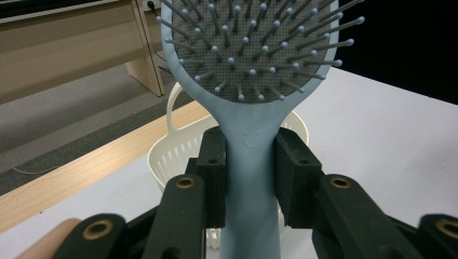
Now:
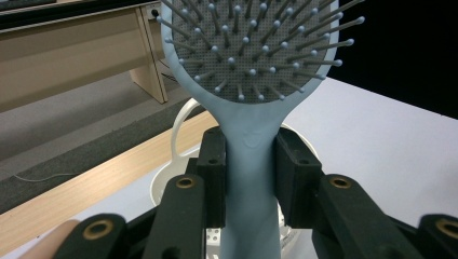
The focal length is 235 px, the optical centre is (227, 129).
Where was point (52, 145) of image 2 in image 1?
[50, 138]
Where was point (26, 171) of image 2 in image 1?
[24, 163]
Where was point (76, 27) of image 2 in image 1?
[71, 19]
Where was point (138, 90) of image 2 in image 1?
[135, 83]
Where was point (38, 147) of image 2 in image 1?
[36, 140]
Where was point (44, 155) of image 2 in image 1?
[42, 149]
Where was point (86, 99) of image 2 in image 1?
[83, 93]
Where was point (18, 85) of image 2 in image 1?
[14, 78]
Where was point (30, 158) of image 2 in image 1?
[28, 151]
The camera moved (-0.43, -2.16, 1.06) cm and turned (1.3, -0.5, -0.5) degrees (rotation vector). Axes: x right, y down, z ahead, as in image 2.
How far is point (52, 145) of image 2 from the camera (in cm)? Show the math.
Match in image 1: (50, 138)
Lens distortion: small
Corrected for the turn = (50, 138) rotated by (-1.3, 0.5, 0.5) degrees = (53, 142)
Shift in y = 142 − 145 = -3 px, too small to triangulate
Depth by eye ≈ 154.1 cm
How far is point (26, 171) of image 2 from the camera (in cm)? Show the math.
Match in image 1: (24, 163)
Lens distortion: small
Corrected for the turn = (24, 163) rotated by (-1.3, 0.5, 0.5) degrees = (27, 166)
Shift in y = 166 − 171 = -5 px, too small to triangulate
Depth by eye ≈ 136.1 cm
